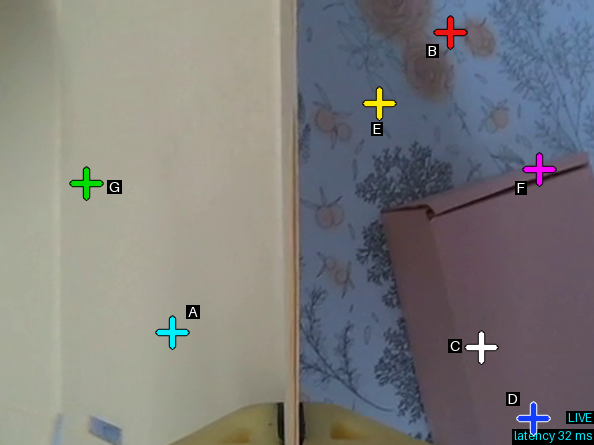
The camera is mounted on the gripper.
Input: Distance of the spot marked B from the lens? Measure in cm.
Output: 32.6cm
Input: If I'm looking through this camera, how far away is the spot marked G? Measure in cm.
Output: 16.0cm
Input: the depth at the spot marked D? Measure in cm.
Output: 29.0cm
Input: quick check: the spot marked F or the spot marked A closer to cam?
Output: the spot marked A
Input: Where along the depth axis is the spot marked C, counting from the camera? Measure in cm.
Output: 27.9cm
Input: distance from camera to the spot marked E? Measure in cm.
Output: 30.9cm
